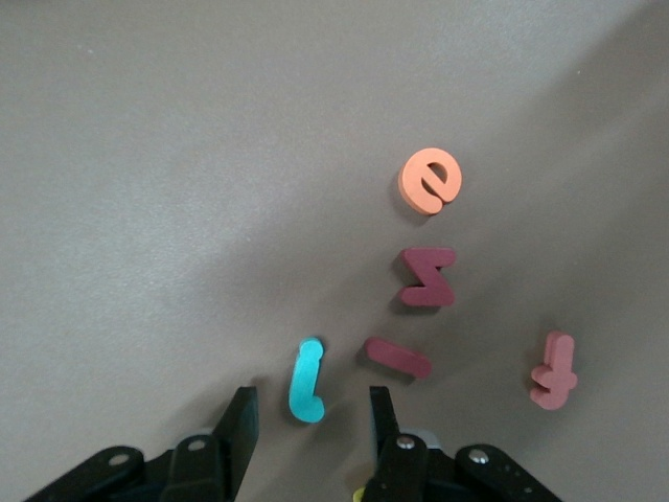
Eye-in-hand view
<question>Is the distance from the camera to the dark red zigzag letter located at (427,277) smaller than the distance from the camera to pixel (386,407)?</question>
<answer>Nope.</answer>
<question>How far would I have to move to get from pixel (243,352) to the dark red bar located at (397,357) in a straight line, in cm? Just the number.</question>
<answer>6.4</answer>
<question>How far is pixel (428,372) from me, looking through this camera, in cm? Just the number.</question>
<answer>16.9</answer>
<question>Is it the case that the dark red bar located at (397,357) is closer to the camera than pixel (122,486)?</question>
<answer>Nope.</answer>
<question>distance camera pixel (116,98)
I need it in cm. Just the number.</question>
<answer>15.8</answer>
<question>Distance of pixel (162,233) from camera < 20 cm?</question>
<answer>Yep.</answer>
